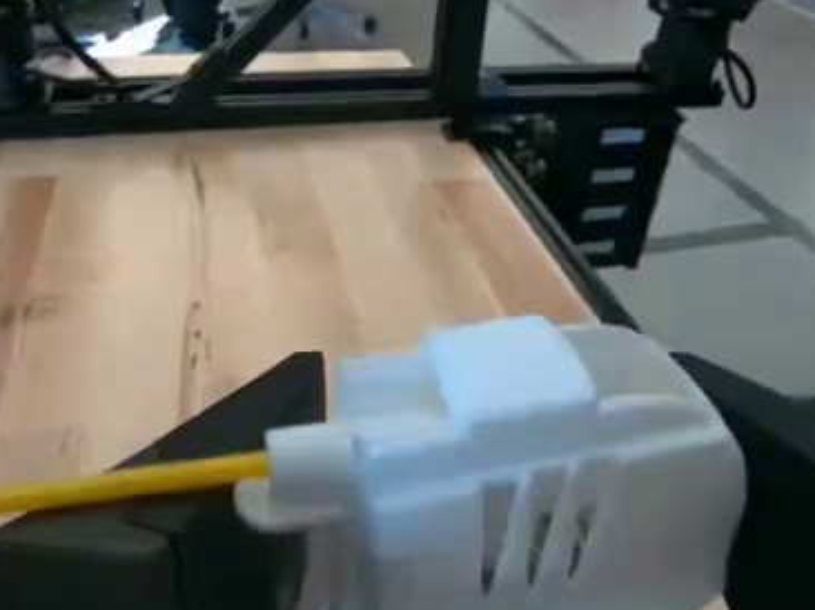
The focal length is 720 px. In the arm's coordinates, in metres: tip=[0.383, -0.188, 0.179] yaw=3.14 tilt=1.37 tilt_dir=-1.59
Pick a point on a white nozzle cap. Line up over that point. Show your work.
White nozzle cap: pixel (312, 468)
Spot straight below the gripper: below the image
Error right in the image: about -0.022 m
Error up in the image: about -0.032 m (as if seen from straight overhead; perspective puts the point's pixel above the landing spot)
Image right, in the arm's axes = (cos(yaw), sin(yaw)) = (cos(3.14), sin(3.14)) = (-1.000, 0.002)
Image up, in the arm's axes = (-sin(yaw), cos(yaw)) = (-0.002, -1.000)
Move = error right * image right + error up * image up = -0.022 * (-1.000, 0.002) + (-0.032) * (-0.002, -1.000) = (0.022, 0.032) m
Goal = tip + move = (0.383, -0.188) + (0.022, 0.032) = (0.405, -0.156) m
Distance to move = sqrt(0.022^2 + 0.032^2) = 0.039 m
Lined up before the move (within 0.02 m)? 0.039 >= 0.02, so no
